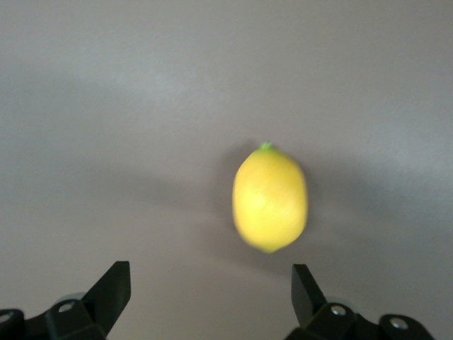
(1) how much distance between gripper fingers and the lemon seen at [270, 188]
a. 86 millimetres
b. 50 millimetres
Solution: a.
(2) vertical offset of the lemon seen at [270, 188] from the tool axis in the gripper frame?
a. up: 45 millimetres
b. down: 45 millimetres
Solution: a.
